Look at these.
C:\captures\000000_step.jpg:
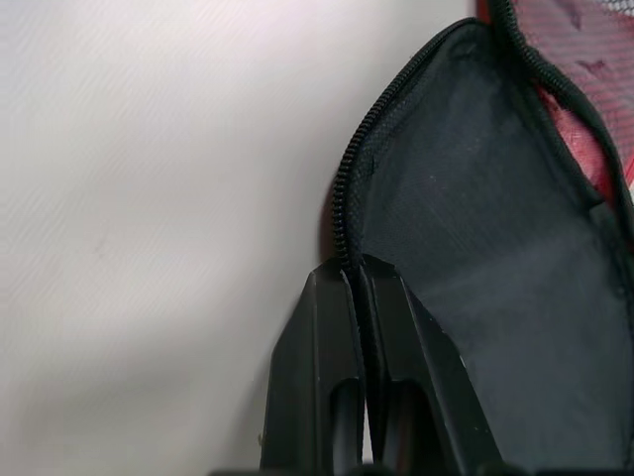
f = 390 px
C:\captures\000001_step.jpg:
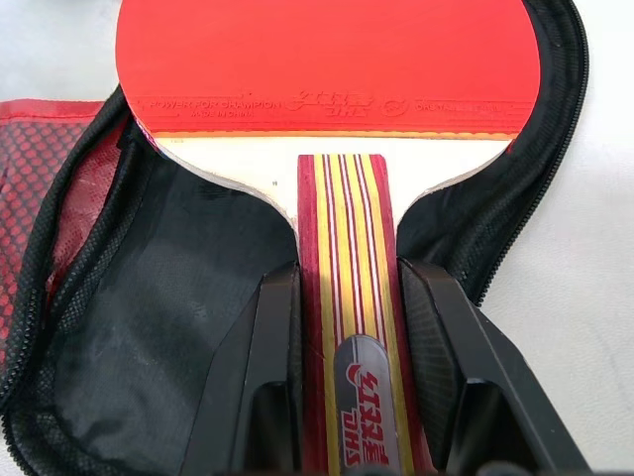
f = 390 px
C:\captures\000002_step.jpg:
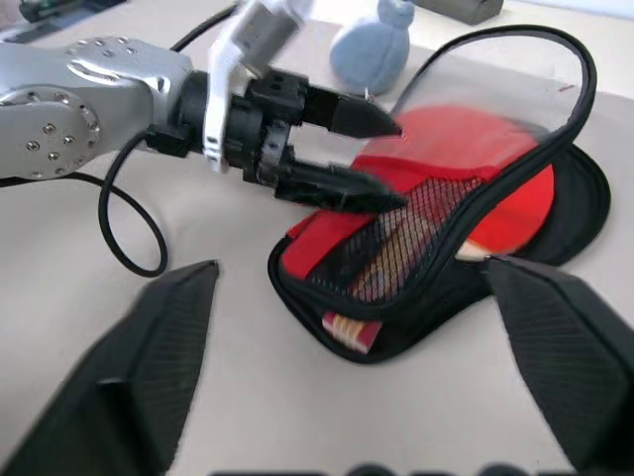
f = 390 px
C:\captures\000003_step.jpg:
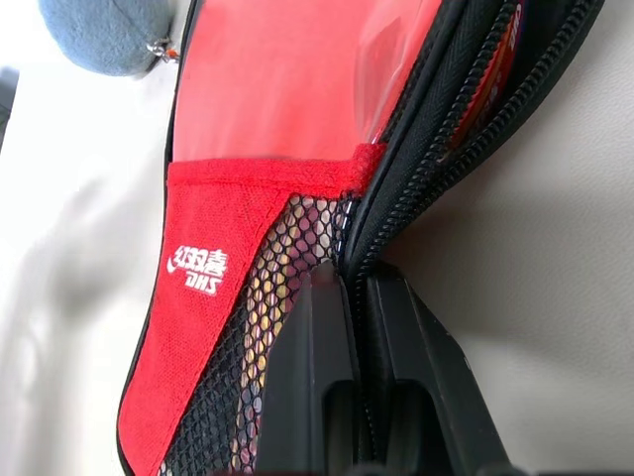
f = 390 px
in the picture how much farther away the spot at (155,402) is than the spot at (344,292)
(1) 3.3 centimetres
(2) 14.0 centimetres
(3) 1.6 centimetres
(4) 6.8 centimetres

(4) 6.8 centimetres

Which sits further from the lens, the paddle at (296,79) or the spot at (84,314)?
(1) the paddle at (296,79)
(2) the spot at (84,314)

(2) the spot at (84,314)

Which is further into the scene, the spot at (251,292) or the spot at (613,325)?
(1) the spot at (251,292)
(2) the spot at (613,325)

(1) the spot at (251,292)

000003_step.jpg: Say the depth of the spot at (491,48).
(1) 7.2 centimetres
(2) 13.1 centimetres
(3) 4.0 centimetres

(1) 7.2 centimetres

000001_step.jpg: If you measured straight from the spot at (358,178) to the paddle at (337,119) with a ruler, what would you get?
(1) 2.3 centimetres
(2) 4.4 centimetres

(1) 2.3 centimetres

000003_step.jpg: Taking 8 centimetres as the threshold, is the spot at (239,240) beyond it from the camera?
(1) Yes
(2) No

(1) Yes

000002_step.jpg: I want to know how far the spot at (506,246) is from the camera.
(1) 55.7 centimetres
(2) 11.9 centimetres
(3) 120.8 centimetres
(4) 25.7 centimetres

(4) 25.7 centimetres

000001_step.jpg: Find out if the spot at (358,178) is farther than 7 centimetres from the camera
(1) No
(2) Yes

(2) Yes

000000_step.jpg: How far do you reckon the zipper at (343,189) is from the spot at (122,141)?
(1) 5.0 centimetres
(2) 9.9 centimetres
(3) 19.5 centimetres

(1) 5.0 centimetres

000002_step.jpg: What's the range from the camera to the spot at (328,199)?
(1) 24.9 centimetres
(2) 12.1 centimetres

(1) 24.9 centimetres

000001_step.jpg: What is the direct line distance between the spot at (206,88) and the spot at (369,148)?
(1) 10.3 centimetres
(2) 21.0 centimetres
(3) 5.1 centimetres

(3) 5.1 centimetres

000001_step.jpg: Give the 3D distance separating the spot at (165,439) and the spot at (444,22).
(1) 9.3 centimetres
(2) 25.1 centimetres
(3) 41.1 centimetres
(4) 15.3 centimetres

(4) 15.3 centimetres

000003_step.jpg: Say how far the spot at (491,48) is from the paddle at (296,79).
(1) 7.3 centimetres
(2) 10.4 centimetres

(1) 7.3 centimetres

